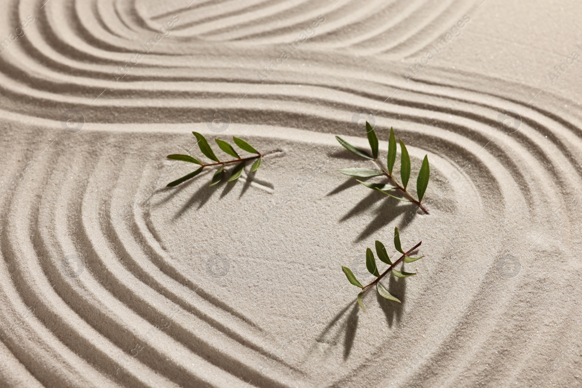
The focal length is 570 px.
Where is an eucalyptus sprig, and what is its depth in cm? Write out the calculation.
Pixel: (218, 162)
Endpoints: (166, 156), (273, 152)
Size in the image = √((273 - 166)² + (156 - 152)²) = 107 px
Physical size ≈ 8.5 cm
Distance = focal length × physical size / size in the image = 570 × 8.5 / 107 = 45.3 cm
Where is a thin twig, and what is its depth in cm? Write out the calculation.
Pixel: (393, 266)
Endpoints: (364, 290), (422, 241)
Size in the image = √((422 - 364)² + (290 - 241)²) = 76 px
Physical size ≈ 5.4 cm
Distance = focal length × physical size / size in the image = 570 × 5.4 / 76 = 40.5 cm
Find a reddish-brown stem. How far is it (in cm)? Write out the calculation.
Pixel: (240, 159)
Endpoints: (200, 166), (279, 151)
Size in the image = √((279 - 200)² + (166 - 151)²) = 80 px
Physical size ≈ 6.4 cm
Distance = focal length × physical size / size in the image = 570 × 6.4 / 80 = 45.6 cm
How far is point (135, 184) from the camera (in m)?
0.464
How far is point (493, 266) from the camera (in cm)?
42.0
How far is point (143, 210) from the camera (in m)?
0.454
